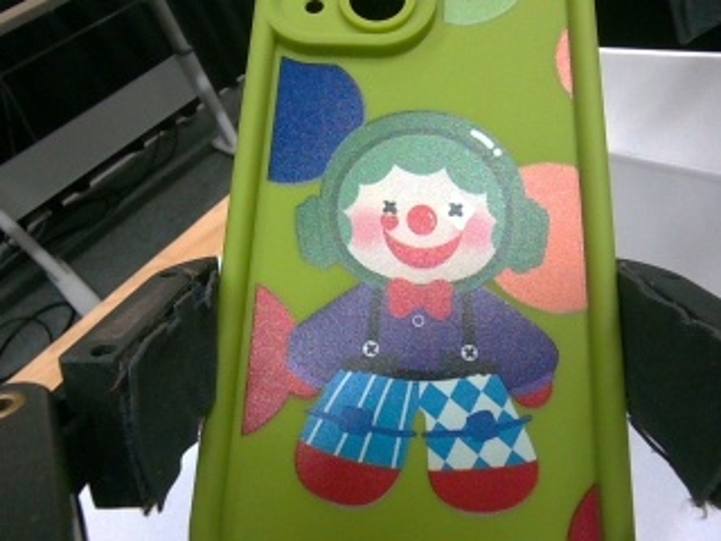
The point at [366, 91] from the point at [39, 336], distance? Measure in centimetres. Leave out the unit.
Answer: 169.4
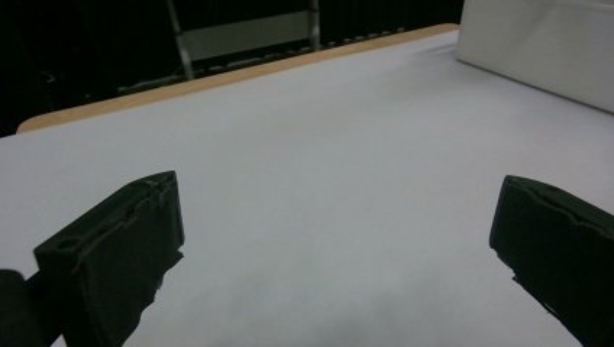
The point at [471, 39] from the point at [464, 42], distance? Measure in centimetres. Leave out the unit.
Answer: 1.2
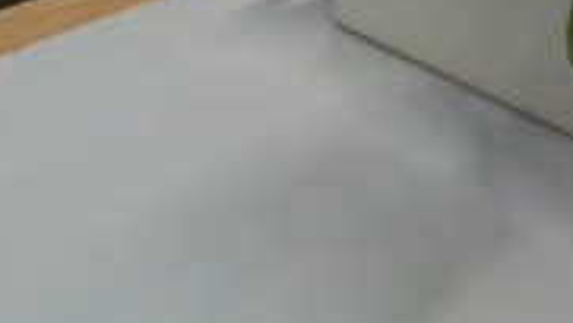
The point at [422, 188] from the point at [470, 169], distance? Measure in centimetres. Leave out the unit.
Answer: 2.9
